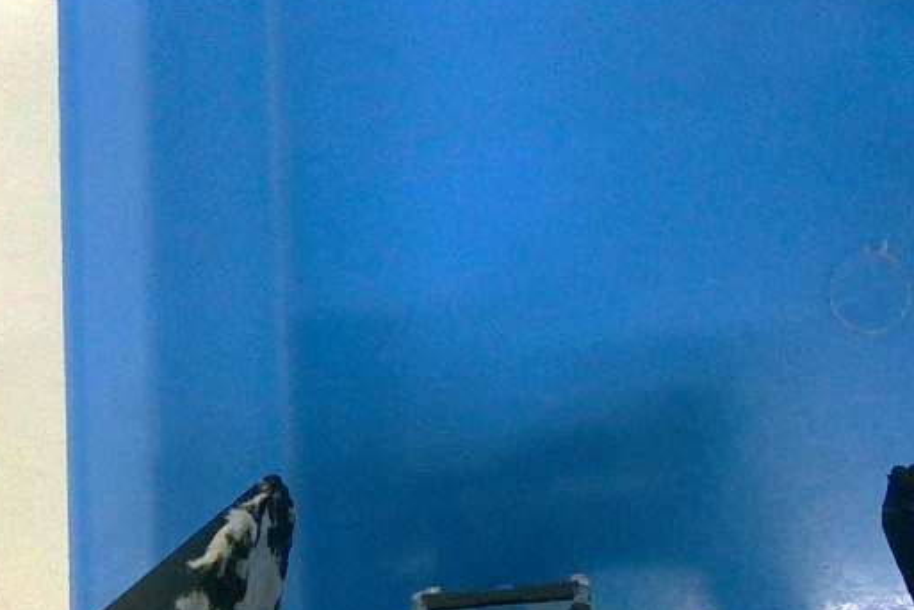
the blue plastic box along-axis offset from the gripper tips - 2.3 in
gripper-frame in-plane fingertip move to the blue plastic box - 0.0 in left; 0.6 in up
